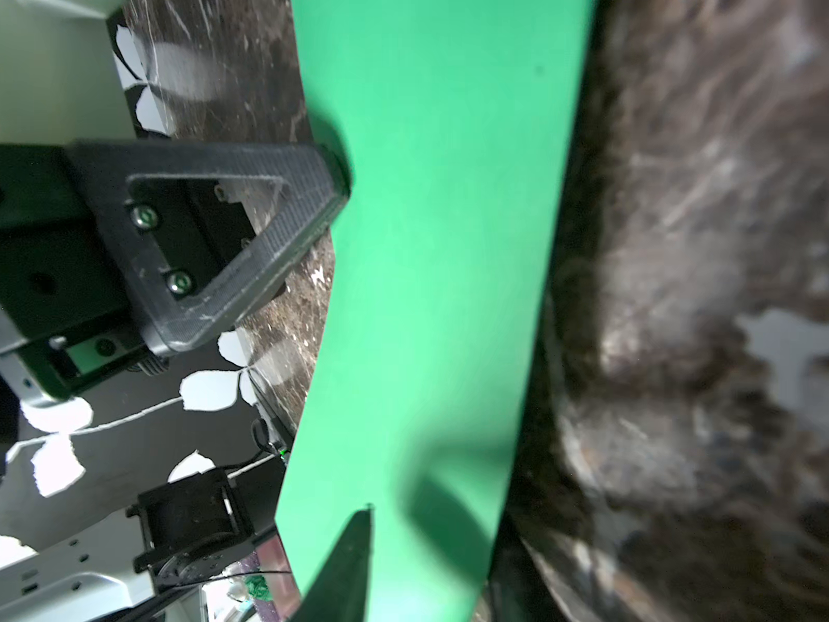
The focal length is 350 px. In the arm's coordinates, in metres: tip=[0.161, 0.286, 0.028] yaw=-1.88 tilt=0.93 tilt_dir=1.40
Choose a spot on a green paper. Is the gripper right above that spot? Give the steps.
Green paper: at (440, 87)
Spot straight below the gripper: (482, 474)
Gap right in the image ≈ -0.017 m
Gap up in the image ≈ 0.093 m
Image right, in the arm's axes = (cos(yaw), sin(yaw)) = (cos(-1.88), sin(-1.88)) = (-0.304, -0.953)
Image up, in the arm's axes = (-sin(yaw), cos(yaw)) = (0.953, -0.304)
Move = gap right × image right + gap up × image up = -0.017 × (-0.304, -0.953) + 0.093 × (0.953, -0.304) = (0.094, -0.012) m
New position = tip + move = (0.161, 0.286) + (0.094, -0.012) = (0.255, 0.274) m
Length of the move = √(0.094² + (-0.012)²) = 0.095 m
Lined up (within 0.02 m)? 0.095 ≥ 0.02, so no
